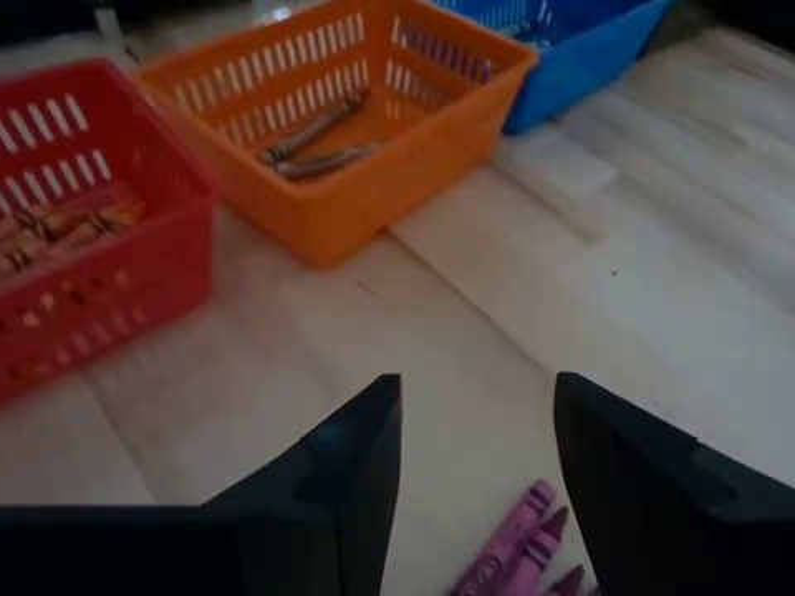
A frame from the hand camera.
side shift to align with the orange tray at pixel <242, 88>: left: 10 centimetres
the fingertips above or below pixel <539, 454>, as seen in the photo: above
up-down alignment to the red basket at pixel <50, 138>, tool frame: up: 4 centimetres
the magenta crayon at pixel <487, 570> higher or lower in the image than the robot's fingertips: lower
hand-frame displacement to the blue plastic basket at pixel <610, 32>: right: 9 centimetres, up: 9 centimetres, forward: 24 centimetres
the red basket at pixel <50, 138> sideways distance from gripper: left: 17 centimetres
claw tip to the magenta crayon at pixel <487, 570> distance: 8 centimetres
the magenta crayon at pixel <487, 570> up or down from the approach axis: down
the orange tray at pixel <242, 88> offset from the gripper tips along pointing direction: 18 centimetres
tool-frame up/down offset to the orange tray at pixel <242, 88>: up: 6 centimetres
